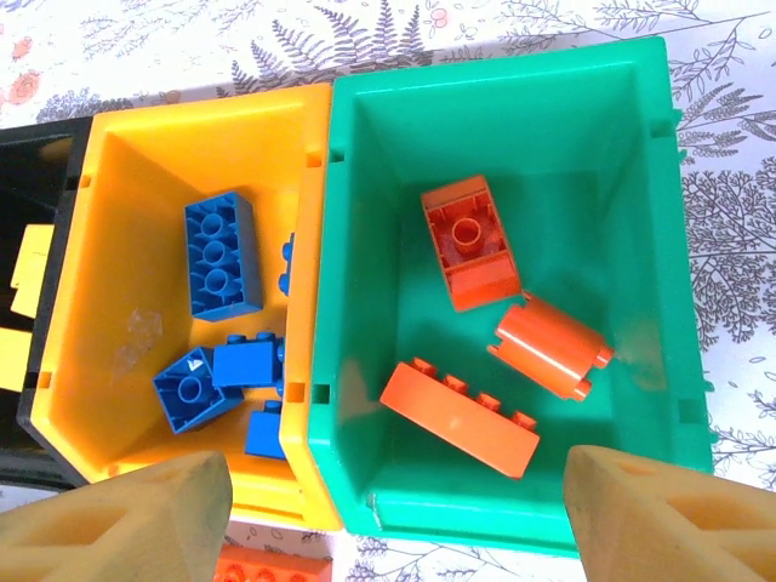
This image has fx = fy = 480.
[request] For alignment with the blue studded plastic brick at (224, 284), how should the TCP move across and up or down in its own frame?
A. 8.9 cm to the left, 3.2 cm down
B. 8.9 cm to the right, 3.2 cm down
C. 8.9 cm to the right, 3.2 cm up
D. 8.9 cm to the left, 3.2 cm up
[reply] A
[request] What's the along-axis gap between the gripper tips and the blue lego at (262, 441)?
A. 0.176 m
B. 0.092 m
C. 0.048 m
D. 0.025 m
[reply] B
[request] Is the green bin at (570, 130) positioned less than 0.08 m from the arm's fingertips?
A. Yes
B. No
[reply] B
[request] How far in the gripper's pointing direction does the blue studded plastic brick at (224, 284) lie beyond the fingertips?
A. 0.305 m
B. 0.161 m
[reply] B
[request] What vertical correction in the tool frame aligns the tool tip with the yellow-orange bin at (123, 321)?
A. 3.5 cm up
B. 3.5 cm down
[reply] B
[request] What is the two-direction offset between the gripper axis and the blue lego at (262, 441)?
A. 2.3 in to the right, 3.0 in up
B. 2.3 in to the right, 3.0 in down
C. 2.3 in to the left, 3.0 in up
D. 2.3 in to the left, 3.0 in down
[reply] D
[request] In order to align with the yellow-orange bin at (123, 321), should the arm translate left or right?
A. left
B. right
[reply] A
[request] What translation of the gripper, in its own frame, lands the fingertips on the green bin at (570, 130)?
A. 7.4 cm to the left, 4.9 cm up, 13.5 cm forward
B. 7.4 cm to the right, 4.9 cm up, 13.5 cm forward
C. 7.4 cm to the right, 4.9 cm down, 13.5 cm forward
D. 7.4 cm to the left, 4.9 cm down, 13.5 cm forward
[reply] B
